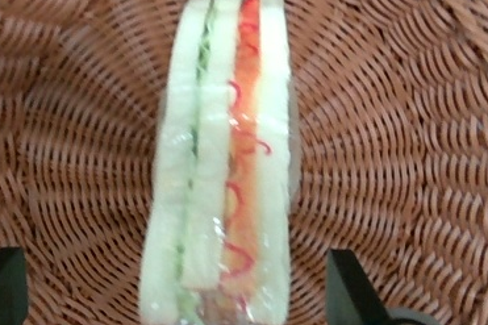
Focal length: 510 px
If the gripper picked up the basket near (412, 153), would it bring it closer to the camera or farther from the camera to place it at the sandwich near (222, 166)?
closer
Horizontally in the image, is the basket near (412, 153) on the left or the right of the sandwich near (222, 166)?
right
